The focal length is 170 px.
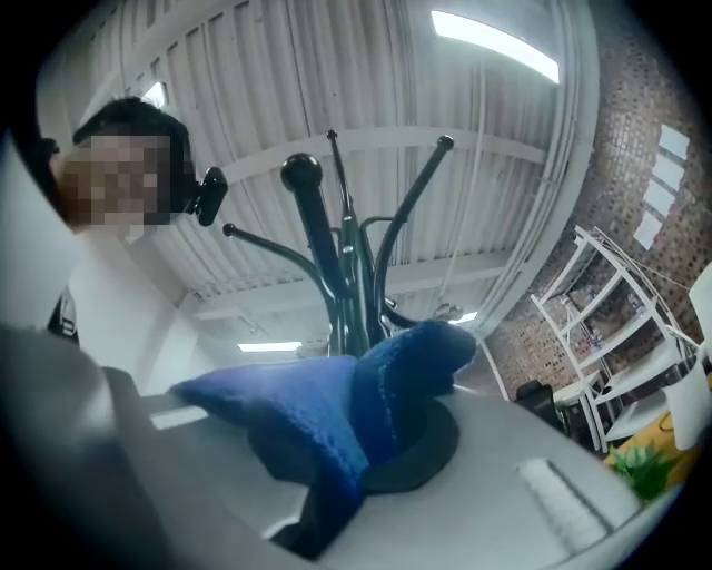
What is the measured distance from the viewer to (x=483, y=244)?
220.3 cm

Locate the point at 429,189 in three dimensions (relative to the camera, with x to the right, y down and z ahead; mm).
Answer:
(760, -980, 1599)

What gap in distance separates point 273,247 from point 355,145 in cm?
134.1

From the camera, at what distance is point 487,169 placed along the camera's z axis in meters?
1.412

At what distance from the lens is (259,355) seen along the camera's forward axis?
349.4cm

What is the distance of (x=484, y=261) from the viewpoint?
2.175m

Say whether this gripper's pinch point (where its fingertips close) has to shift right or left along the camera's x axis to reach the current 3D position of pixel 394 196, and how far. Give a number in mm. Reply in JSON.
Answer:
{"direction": "right", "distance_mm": 376}

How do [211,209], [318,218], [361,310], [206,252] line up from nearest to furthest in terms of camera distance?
[318,218], [361,310], [211,209], [206,252]

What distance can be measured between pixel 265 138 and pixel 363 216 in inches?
48.42

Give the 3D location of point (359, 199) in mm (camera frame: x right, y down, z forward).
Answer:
(8, -838, 1636)

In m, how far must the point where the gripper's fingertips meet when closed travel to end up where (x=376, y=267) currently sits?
0.077

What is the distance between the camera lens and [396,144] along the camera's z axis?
1114mm

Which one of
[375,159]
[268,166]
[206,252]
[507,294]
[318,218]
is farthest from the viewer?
[507,294]

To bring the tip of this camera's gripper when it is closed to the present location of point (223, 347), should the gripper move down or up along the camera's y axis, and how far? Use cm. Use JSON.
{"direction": "down", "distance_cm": 137.1}

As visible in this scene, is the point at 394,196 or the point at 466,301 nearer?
the point at 394,196

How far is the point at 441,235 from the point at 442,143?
7.022 ft

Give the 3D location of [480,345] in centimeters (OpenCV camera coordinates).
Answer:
(288.7, 154.5, 336.8)

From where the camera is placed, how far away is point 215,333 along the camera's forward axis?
2.785 metres

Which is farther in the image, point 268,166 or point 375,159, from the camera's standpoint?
point 375,159

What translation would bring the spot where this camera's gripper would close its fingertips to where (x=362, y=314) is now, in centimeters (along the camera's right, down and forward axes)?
(0.9, -2.7, 2.2)

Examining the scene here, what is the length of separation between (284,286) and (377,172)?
1.896 meters

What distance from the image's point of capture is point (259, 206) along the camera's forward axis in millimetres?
1537

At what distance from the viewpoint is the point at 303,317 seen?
118.27 inches

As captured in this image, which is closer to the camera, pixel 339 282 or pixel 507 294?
pixel 339 282

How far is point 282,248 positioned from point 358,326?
157 millimetres

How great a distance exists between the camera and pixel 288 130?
1097 mm

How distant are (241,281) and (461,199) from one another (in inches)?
124.13
